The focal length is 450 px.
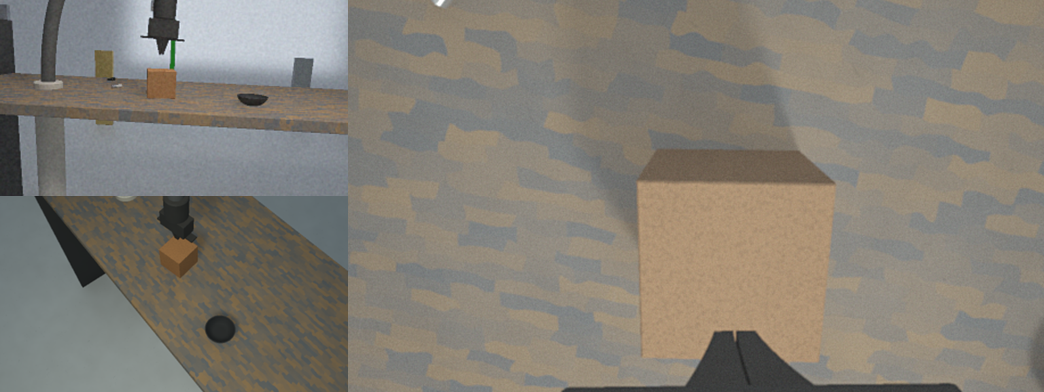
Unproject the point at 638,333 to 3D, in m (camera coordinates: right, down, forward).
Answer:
(-0.038, 0.091, 0.296)

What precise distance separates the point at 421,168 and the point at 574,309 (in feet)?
0.417

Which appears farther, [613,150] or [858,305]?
[858,305]

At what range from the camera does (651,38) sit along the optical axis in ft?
0.808

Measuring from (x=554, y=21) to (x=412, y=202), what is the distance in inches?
5.60

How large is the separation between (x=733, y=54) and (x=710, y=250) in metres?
0.116

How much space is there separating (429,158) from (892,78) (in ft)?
0.897

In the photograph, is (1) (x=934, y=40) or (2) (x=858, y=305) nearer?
(1) (x=934, y=40)

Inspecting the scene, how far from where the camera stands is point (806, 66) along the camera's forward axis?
0.814 feet

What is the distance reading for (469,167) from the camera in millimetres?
269

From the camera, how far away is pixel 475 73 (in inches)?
9.99

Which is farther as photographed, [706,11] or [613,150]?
[613,150]

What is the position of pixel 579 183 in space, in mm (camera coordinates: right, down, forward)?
(-70, -7, 270)

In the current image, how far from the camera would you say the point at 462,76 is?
25.5 centimetres

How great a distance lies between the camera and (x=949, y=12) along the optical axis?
239 millimetres

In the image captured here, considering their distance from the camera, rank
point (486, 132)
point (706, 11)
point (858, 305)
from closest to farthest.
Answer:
point (706, 11)
point (486, 132)
point (858, 305)

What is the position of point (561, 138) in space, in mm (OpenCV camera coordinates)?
(-79, -34, 263)

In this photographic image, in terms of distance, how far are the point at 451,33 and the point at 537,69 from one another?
0.050 meters

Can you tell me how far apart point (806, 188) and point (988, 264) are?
16.9 cm

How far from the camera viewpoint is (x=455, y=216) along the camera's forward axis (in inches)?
10.93

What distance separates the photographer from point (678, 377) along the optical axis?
30.5 centimetres

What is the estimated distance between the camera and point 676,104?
0.256 metres

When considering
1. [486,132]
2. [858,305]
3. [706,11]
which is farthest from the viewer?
[858,305]
